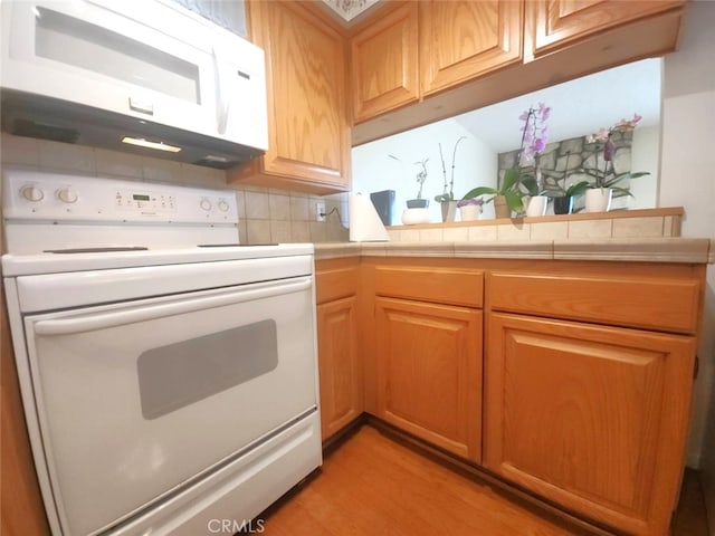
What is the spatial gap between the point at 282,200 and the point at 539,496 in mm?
1557

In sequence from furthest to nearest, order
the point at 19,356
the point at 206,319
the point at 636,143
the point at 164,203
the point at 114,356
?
the point at 636,143
the point at 164,203
the point at 206,319
the point at 114,356
the point at 19,356

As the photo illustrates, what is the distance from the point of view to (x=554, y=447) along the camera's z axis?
85 cm

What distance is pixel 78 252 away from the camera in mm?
625

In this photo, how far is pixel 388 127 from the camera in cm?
160

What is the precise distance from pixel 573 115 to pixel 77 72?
3.36m

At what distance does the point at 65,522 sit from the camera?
1.77 ft

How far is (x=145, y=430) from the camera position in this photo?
0.63 metres

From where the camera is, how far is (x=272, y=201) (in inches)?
56.0

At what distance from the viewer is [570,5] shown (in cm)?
90

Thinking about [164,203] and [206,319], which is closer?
[206,319]

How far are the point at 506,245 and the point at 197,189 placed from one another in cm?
114

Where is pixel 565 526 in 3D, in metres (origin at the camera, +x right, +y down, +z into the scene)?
(0.64, 0.80, 0.88)

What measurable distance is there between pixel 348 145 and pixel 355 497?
1.52 m

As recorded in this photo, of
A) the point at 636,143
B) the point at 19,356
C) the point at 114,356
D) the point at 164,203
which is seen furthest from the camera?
the point at 636,143

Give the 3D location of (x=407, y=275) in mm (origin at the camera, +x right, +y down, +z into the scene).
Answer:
(197, 29, 1131)

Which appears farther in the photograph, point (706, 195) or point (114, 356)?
point (706, 195)

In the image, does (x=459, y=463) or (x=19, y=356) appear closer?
(x=19, y=356)

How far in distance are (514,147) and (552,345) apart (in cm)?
330

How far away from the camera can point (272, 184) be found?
1.34m

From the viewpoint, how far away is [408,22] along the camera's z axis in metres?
1.25

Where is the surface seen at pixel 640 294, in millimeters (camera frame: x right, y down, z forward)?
(687, 64, 693)

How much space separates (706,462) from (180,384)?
5.61ft
